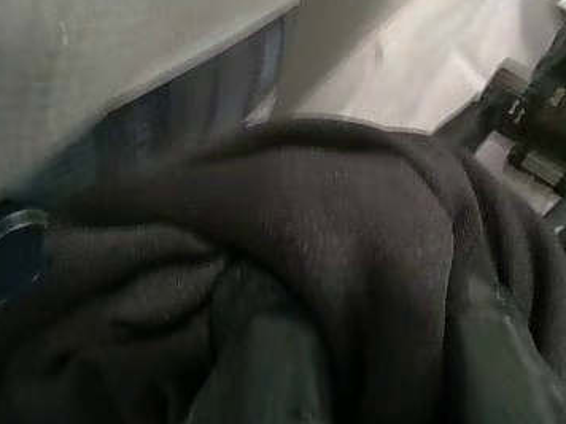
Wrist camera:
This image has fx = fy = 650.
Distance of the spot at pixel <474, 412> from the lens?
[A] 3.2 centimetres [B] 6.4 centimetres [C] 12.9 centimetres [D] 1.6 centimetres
B

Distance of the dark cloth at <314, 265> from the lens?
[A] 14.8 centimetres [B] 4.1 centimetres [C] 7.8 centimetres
C

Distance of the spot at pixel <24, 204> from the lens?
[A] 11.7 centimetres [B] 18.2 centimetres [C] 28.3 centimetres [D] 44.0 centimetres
C

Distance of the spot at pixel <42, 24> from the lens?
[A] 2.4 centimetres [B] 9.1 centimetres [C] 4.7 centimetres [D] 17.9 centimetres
D

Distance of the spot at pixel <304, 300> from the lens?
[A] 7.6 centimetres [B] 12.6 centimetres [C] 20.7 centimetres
A

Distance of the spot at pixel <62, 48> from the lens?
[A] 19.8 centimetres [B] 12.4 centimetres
A

